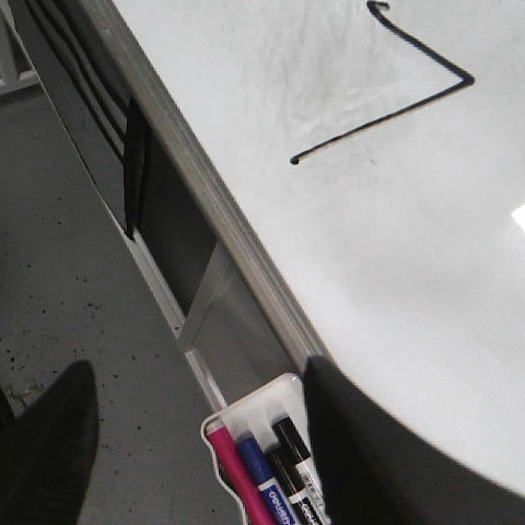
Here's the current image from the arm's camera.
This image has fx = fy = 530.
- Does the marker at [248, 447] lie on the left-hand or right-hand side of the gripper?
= right
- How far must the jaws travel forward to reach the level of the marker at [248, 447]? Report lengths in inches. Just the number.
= 8.4
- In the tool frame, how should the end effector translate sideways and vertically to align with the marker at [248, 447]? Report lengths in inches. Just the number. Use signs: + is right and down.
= [1.3, 7.8]
